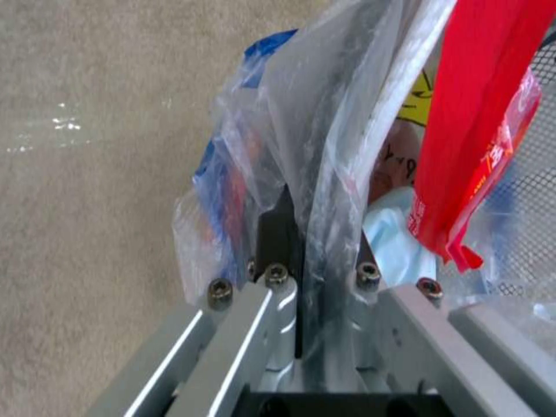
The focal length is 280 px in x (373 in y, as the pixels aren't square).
1. How far apart are point <517, 207> and point <99, 307> in real space, point to point? Measure in m.
0.468 metres
2. What depth does the camera see point <479, 102> at? Measure in m.
0.095 metres
3. Is point <517, 207> nearer the camera than point <160, 252> is? (yes/no)
yes
4. Estimate the real-world distance between point <59, 106> and point <160, 252>. Measure in m.
0.196 metres
5. How much distance lies between point <479, 102> and point <58, 240>, point to point? Measure in m.
0.450 metres
6. Depth reading at point <531, 186>? Measure in m.
0.185 metres
7. Is the gap between the camera and point <59, 106> smaller than 0.84 metres? (yes/no)
yes
8. Give me the depth of point <58, 240>. Measure in m.
0.367 metres
